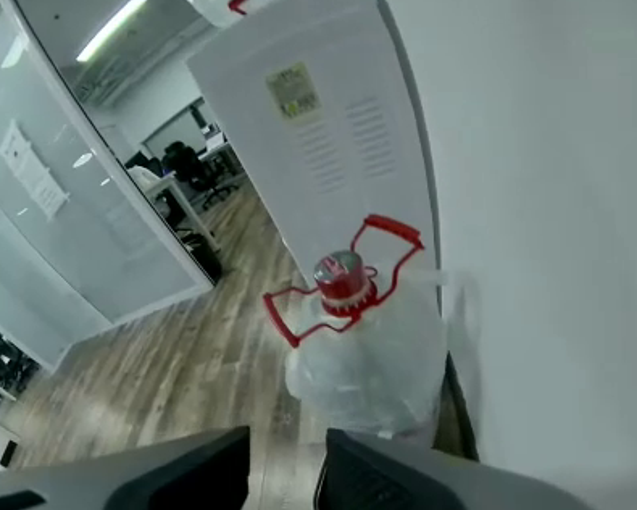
Operator: Is the point at x=142, y=270 in front of the point at x=308, y=246, as seen from the camera?
Robot: no
Operator: Locate a red handle with one point.
Robot: x=391, y=228
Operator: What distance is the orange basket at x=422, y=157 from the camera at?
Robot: I can't find the orange basket in this picture.
